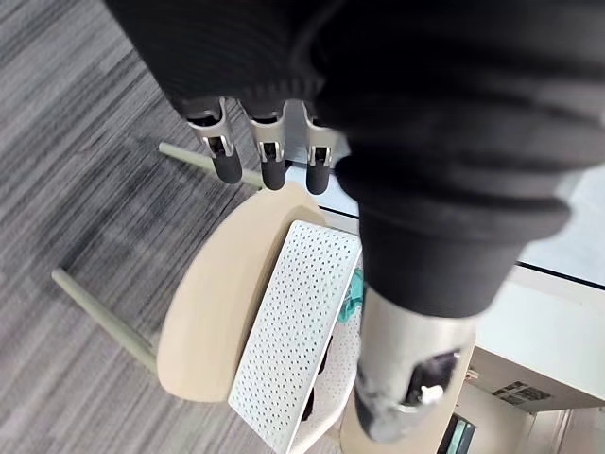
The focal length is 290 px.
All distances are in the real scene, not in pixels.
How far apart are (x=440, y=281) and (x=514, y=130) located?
0.049 m

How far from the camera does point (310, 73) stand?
6.7cm

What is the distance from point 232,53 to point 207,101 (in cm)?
2.7

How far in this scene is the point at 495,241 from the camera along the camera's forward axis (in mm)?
82

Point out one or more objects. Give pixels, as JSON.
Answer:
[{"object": "basket", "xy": [302, 330]}]

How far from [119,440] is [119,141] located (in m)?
0.782

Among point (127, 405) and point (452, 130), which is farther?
point (127, 405)

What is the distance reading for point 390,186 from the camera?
0.267ft

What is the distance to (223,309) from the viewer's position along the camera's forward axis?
1.404 ft

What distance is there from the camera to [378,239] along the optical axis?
98mm

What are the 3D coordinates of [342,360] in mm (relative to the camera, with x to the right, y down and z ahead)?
(70, 266, 607)

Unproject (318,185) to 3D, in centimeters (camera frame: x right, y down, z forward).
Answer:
(0.6, -3.7, 21.0)

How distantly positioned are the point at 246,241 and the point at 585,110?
0.401m

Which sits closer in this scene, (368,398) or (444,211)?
(444,211)

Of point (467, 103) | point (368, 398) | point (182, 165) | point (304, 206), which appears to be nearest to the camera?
point (467, 103)

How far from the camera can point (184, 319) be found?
37.8 centimetres

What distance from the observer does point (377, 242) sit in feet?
0.324

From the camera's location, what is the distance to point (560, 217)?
80mm
